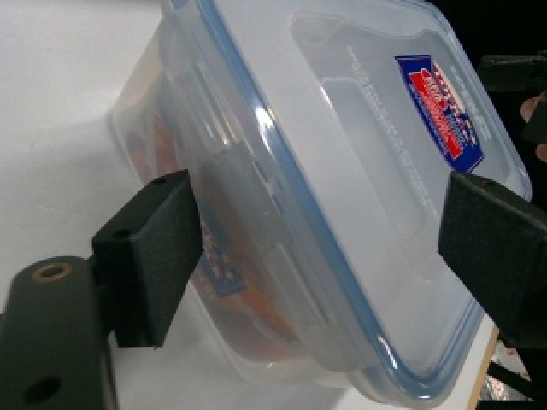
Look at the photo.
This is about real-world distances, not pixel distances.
(1) How long would a straight line from the point at <298, 243> to the point at <448, 347> be? Answer in a sentence.
Solution: Taking depth into account, the point at <298, 243> and the point at <448, 347> are 53 millimeters apart.
(2) Which is more close to camera, the point at <209, 361> or the point at <293, 251>? Answer in a sentence.
Solution: Between the point at <209, 361> and the point at <293, 251>, the one that comes first in depth is the point at <293, 251>.
(3) Checking: how far is the point at <228, 87> from my camera right now? Answer in a sentence.
Solution: The point at <228, 87> lies at roughly 83 millimeters from the camera.
